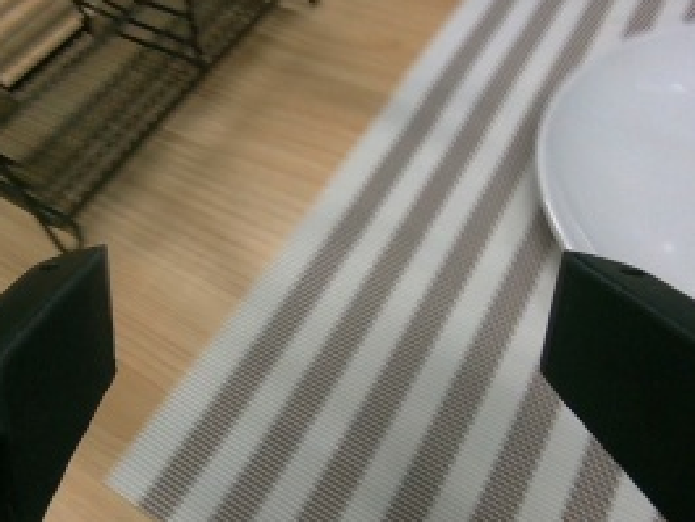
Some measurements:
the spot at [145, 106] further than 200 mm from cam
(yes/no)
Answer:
Yes.
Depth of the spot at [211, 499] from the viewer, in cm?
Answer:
18.1 cm.
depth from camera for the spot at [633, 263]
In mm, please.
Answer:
227 mm.
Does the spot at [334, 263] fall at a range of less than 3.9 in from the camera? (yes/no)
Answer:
No.
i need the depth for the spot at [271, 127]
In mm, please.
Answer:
273 mm.
